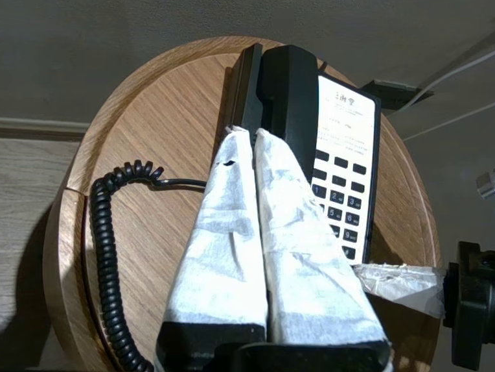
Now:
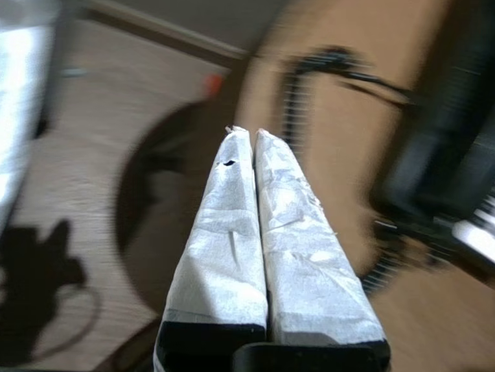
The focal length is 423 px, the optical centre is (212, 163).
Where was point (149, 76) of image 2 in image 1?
[23, 173]
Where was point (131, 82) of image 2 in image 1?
[6, 184]
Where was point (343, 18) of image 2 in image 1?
[133, 127]
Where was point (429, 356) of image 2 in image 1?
out of view
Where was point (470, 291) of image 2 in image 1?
hidden
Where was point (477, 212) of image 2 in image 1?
hidden
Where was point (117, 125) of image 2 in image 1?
[3, 230]
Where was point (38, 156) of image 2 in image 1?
out of view
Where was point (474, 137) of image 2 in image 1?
hidden
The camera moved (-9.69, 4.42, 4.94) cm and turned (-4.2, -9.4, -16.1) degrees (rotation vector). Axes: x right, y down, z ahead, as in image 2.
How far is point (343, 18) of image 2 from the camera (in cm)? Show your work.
Match in image 1: (133, 127)
Lens distortion: small
Without the rotation = (133, 127) rotated by (4.2, 9.4, 16.1) degrees = (219, 86)
Shift in x = 219 - 343 = -124 px
Pixels from centre = 219 - 212 = 7 px
Depth = (focal length * move right - pixels from centre * move ahead) / shift = (423 * (-9.69) - 7 * 4.94) / (-124) = (-4098.87 - 34.58) / (-124) = -4133.45 / (-124) = 33.3 cm
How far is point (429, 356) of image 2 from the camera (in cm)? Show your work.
Match in image 1: out of view, so can't triangulate
Depth ≈ 32.1 cm
